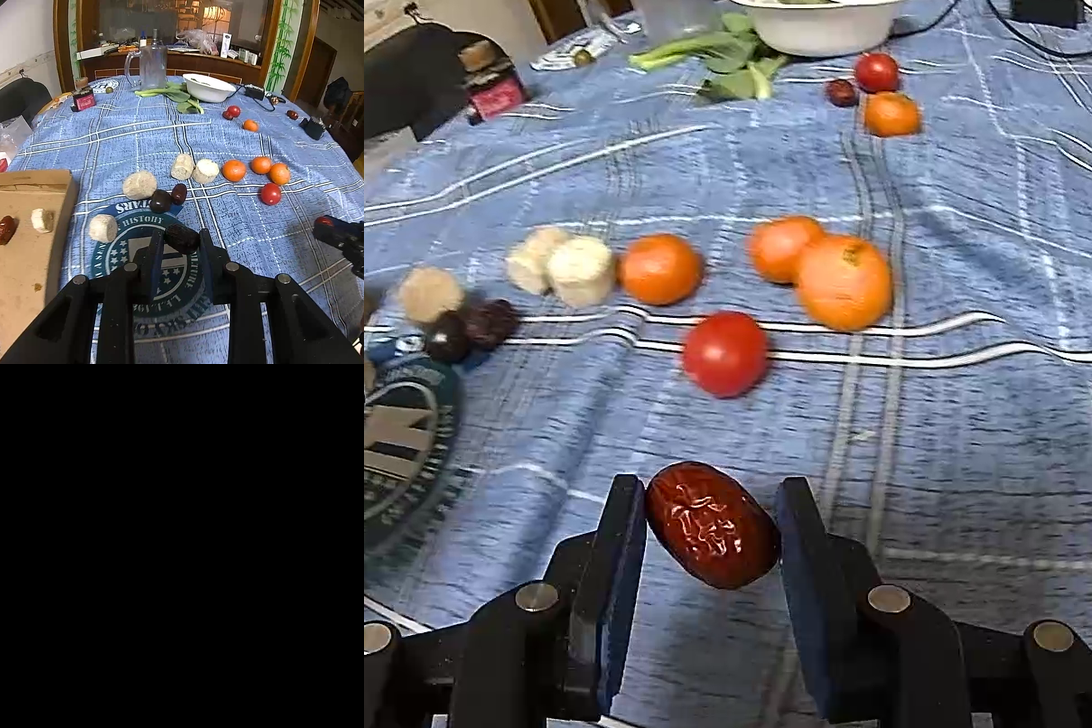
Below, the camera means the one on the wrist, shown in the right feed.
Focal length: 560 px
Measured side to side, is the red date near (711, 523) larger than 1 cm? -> yep
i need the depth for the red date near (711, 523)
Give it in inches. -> 4.3
